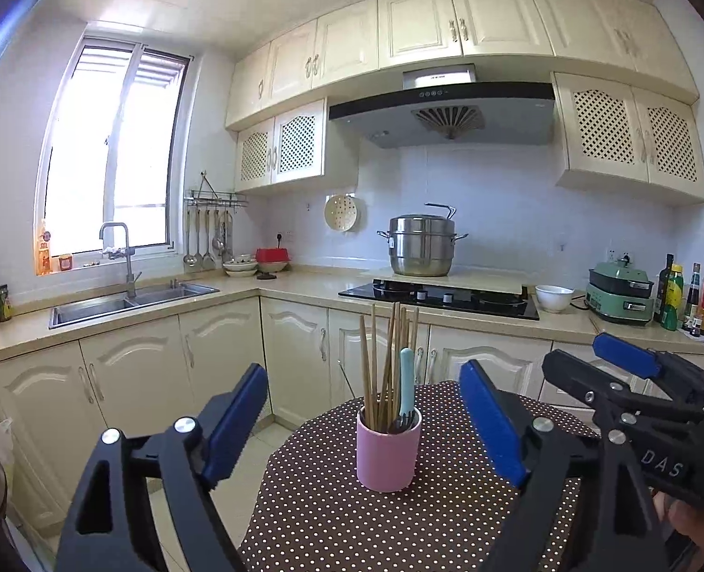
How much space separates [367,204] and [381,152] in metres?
0.306

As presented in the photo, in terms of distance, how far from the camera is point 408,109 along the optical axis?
93.0cm

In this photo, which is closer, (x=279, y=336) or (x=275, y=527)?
(x=275, y=527)

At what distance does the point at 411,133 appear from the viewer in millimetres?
1225

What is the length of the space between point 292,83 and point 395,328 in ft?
4.726

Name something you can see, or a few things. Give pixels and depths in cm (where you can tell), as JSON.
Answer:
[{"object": "pink cup", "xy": [389, 454], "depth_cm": 29.2}, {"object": "teal-handled utensil", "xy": [407, 379], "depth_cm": 34.1}, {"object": "green cooker", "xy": [620, 295]}, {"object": "black hob", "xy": [439, 297], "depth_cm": 102.6}, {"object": "brown polka-dot table", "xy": [360, 529], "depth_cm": 24.7}, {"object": "steel pot", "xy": [423, 246], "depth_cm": 107.8}]

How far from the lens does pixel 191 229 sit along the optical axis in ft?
4.863

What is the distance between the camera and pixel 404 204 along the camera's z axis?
4.784 ft

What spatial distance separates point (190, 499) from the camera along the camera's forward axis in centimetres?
4.7

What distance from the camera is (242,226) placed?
1.798 meters

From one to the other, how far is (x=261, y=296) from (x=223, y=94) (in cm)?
139.5

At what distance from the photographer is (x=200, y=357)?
3.387 feet

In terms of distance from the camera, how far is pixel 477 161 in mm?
1213

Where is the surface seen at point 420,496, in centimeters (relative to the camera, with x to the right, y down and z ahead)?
(8.7, 27.4, 29.4)

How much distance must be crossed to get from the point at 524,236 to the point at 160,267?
6.135 feet

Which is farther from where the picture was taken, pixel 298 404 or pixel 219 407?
pixel 298 404

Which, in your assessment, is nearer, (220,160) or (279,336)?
(279,336)

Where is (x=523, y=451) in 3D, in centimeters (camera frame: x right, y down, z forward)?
(5.0, 4.9, 6.3)
